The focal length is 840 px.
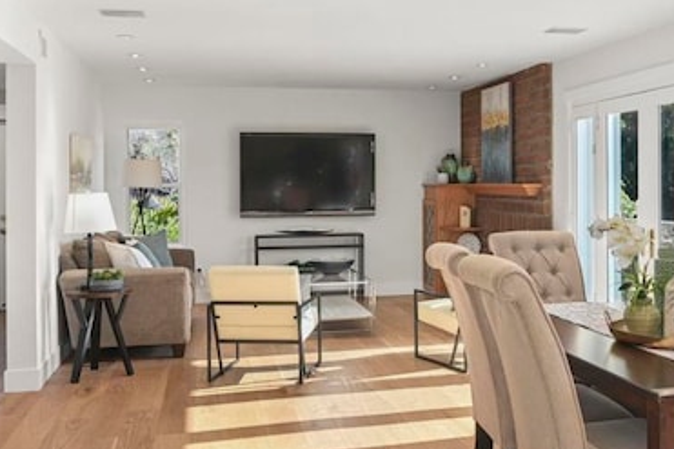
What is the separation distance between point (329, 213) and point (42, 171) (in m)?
4.40

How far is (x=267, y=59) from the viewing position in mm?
7132

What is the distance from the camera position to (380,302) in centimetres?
902

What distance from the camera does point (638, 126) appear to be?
604cm

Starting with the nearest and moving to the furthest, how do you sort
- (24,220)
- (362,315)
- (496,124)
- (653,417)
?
1. (653,417)
2. (24,220)
3. (362,315)
4. (496,124)

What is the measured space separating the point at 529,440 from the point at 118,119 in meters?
7.35

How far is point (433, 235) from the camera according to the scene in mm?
9277

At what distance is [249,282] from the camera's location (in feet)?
17.7

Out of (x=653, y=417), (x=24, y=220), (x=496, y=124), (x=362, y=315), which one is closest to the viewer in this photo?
(x=653, y=417)

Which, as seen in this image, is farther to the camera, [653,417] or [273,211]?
[273,211]

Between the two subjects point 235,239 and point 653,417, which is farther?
point 235,239

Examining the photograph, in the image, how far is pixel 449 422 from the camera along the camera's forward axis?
4474 mm

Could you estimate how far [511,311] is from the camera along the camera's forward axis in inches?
95.7

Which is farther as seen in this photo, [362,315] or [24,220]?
[362,315]

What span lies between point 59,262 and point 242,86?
360cm

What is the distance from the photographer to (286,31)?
5.81m

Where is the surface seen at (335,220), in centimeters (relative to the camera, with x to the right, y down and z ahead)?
(-2, -4, 962)

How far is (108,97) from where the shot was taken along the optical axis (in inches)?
358

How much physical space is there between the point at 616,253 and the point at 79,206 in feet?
12.8

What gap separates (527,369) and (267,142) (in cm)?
704

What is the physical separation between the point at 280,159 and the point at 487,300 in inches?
266

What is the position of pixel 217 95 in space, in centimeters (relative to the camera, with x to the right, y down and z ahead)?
(-132, -142, 930)

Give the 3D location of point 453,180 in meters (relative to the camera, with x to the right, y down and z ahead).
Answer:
(1.31, -0.49, 9.35)
